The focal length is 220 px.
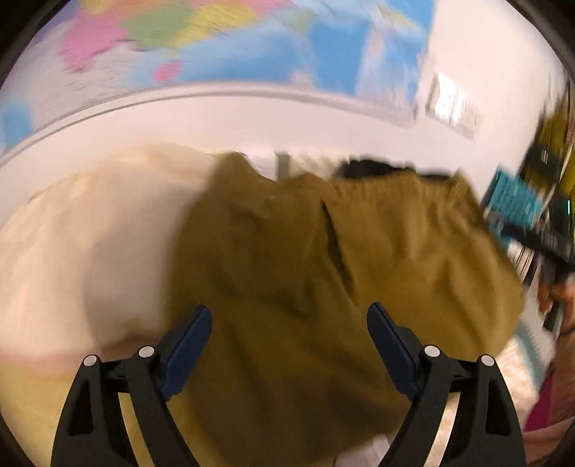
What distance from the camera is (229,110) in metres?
0.25

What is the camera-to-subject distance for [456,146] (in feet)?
1.29

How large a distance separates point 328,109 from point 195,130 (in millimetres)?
200

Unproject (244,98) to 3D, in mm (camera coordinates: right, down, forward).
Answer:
(-62, -200, 247)

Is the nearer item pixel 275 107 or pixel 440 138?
pixel 275 107

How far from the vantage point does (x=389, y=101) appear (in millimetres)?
291

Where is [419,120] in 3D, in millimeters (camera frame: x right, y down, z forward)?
(255, -247, 328)

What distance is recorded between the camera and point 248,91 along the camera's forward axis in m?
0.24

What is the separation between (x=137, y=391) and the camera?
0.145 feet

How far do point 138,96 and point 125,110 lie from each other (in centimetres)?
2.8

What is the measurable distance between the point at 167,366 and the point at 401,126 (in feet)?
1.50

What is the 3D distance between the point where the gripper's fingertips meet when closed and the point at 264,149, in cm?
26.0

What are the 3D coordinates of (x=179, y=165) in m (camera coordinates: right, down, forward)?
(-0.114, -0.082, 0.195)

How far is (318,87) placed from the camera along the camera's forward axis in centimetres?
25.8

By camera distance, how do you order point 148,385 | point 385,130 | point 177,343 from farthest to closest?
point 385,130
point 177,343
point 148,385

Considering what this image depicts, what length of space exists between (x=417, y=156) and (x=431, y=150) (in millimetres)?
45

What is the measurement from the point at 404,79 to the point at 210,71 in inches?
12.22

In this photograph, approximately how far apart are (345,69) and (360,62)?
28mm

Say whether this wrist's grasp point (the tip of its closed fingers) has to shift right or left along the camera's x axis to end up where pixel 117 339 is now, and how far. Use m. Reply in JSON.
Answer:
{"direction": "left", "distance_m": 0.112}

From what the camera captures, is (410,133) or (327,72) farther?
(410,133)

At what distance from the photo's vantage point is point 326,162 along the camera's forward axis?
13.78 inches

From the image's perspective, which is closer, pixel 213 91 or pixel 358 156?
pixel 213 91

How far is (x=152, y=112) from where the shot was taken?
0.21 m

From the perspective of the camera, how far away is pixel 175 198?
0.15 metres

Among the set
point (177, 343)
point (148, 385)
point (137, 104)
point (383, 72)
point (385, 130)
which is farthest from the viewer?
point (385, 130)

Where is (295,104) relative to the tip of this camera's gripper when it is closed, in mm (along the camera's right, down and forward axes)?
(7, -238, 142)

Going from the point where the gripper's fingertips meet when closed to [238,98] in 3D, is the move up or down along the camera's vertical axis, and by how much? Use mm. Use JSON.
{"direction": "up", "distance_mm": 233}
